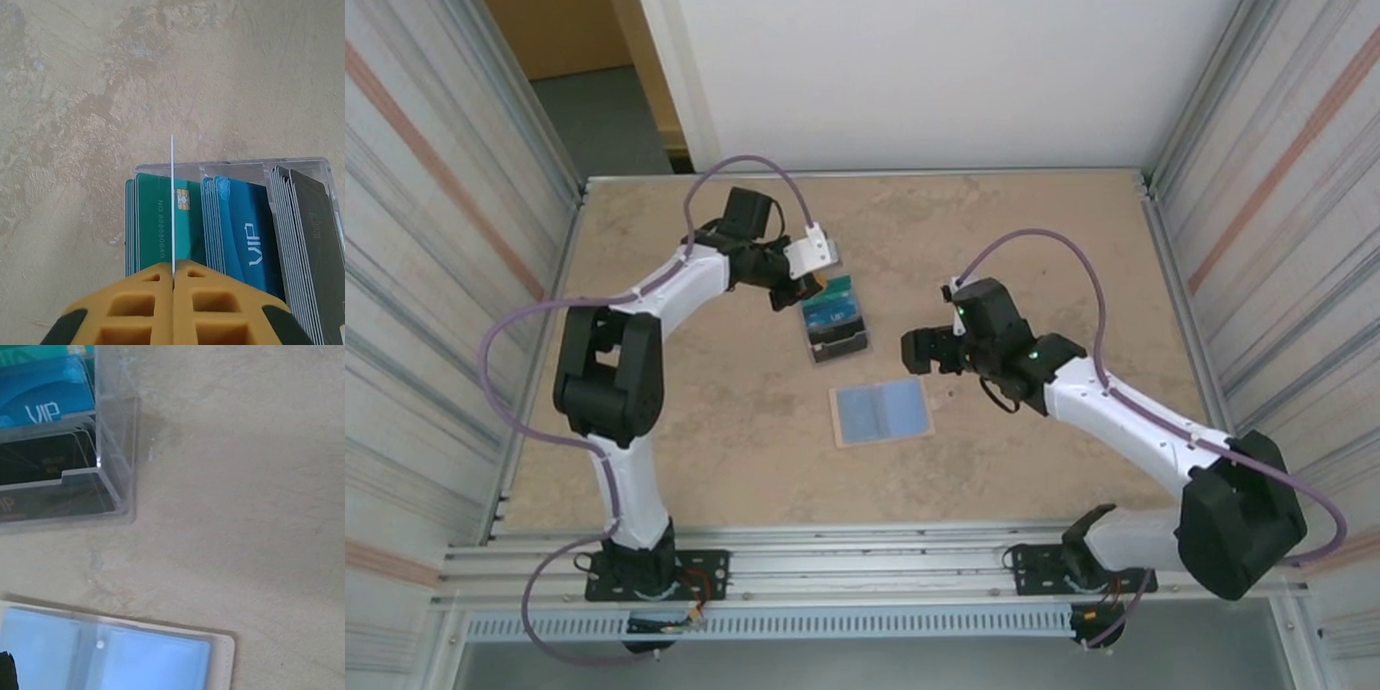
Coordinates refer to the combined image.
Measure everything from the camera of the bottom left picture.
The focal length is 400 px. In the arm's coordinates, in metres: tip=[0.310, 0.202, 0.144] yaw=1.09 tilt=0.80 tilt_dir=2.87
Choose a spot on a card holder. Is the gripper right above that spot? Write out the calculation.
Card holder: at (101, 688)
Where the gripper would land: (259, 664)
Offset right in the picture ≈ -0.090 m
Offset up in the picture ≈ -0.013 m
Picture right, in the arm's axes = (cos(yaw), sin(yaw)) = (cos(1.09), sin(1.09)) = (0.462, 0.887)
Picture up, in the arm's axes = (-sin(yaw), cos(yaw)) = (-0.887, 0.462)
Move = offset right × picture right + offset up × picture up = -0.090 × (0.462, 0.887) + (-0.013) × (-0.887, 0.462) = (-0.030, -0.086) m
New position = tip + move = (0.310, 0.202) + (-0.030, -0.086) = (0.280, 0.116) m
Length of the move = √((-0.030)² + (-0.086)²) = 0.091 m
Lined up (within 0.02 m)? 0.091 ≥ 0.02, so no
